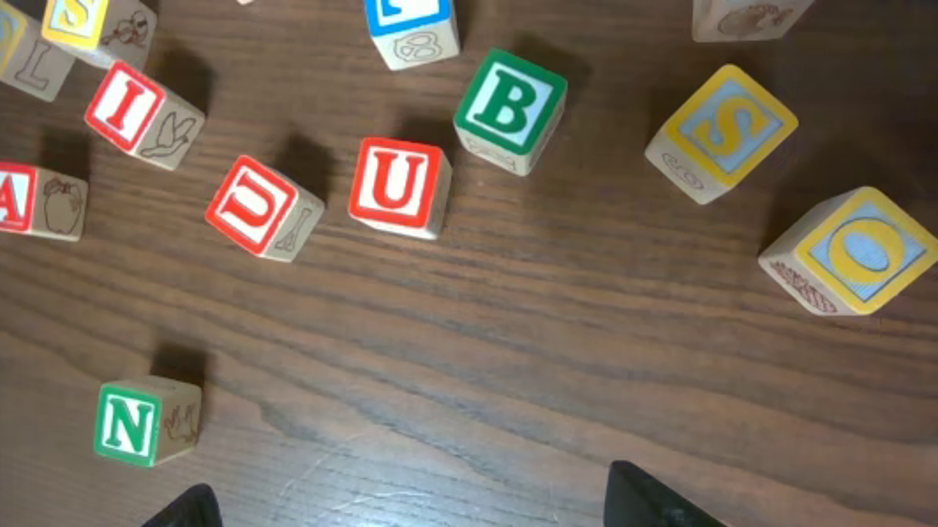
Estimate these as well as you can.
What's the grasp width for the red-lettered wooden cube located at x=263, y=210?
1.6 inches
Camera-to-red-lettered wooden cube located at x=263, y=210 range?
8.6 inches
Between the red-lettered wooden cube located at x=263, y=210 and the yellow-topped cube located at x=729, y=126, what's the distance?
6.4 inches
